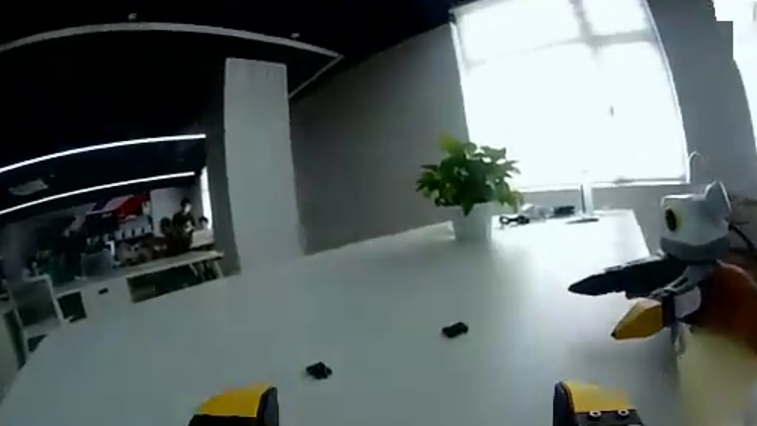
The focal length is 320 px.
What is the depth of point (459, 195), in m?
1.043
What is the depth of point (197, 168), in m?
4.741
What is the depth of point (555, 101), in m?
2.085
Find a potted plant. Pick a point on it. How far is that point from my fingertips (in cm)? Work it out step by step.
Where the fingertips would meet: at (399, 365), depth ≈ 12.4 cm
Potted plant: at (472, 173), depth ≈ 102.2 cm
Ahead = object depth - fingertip depth = 102.2 - 12.4 = 89.8 cm
Right of the fingertips ≈ 22.6 cm
Down from the fingertips ≈ -28.0 cm
Total distance = √(ahead² + right² + down²) = √(89.8² + 22.6² + (-28.0)²) = 96.7 cm
